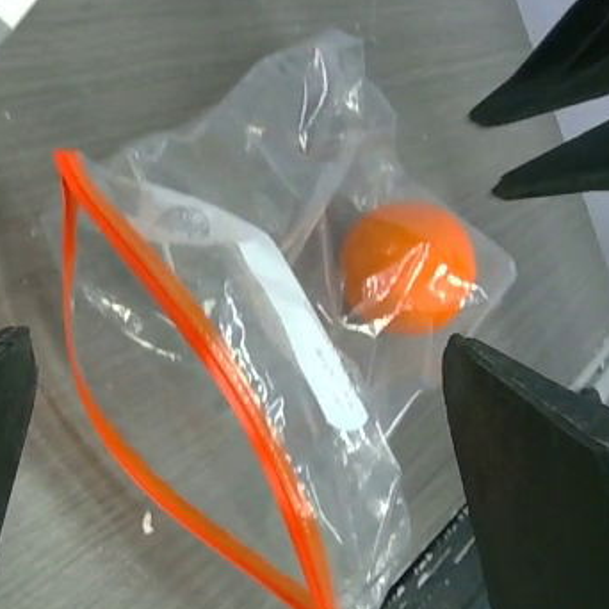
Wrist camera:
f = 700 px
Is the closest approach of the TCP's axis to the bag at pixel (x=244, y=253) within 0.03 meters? No.
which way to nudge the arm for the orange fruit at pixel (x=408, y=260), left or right Looks like right.
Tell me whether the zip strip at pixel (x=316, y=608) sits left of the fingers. No.
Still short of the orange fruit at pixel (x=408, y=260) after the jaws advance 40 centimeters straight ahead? No.
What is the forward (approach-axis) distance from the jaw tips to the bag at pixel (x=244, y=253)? 82 millimeters more.
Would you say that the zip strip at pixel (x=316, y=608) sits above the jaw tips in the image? No.
